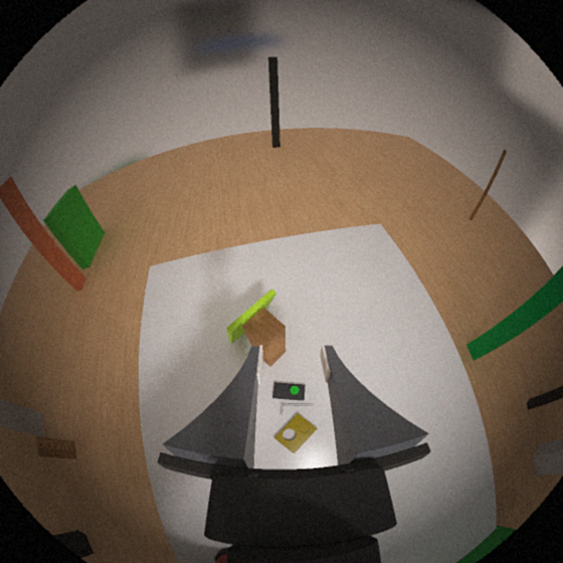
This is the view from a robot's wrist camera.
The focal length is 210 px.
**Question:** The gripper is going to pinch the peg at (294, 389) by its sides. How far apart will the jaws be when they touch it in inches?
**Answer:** 0.7 inches

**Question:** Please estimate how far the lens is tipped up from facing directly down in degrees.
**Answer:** 35°

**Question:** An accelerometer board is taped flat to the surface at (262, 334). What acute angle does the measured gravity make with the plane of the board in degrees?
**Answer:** 90°

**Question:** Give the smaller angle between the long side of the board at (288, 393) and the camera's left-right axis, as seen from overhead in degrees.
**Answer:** 6°

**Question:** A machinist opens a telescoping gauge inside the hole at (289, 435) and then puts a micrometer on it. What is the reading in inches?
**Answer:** 1.0 inches

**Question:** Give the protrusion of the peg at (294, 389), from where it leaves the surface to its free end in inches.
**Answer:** 0.6 inches

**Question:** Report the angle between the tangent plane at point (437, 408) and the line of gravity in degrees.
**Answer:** 90°

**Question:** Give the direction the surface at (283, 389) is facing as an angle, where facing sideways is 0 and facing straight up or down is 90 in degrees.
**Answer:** 90°

